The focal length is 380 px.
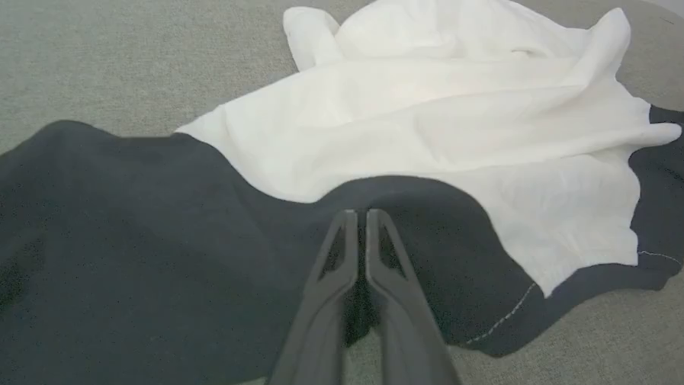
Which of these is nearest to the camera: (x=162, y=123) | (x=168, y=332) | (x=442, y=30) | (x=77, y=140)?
(x=168, y=332)

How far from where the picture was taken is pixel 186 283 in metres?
0.169

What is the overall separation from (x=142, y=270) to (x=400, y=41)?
212 mm

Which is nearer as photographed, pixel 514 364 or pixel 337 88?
pixel 514 364

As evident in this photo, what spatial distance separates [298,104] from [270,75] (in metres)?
0.062

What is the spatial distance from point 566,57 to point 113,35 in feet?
1.097

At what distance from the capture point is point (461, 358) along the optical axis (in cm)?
17.3

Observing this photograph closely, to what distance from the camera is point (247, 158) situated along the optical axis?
0.637 feet

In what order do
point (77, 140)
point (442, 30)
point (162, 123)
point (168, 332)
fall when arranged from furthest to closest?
point (442, 30), point (162, 123), point (77, 140), point (168, 332)

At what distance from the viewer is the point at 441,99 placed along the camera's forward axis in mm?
217

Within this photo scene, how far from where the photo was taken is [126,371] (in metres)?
0.153

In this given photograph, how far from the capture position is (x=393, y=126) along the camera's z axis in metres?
0.196

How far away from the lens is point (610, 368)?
0.586 ft

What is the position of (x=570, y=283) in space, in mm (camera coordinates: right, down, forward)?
(119, 48, 188)

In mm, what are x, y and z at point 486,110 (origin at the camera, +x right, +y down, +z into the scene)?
(87, -49, 217)

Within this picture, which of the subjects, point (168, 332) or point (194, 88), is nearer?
point (168, 332)

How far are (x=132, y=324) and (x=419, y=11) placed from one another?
0.261 metres

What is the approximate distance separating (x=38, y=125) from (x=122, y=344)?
0.137 metres

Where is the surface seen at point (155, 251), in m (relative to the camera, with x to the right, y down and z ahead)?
(-0.082, 0.026, 0.174)

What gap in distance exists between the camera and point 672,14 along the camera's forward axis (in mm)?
481

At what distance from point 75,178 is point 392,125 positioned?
153 millimetres

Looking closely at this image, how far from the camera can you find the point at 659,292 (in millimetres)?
202
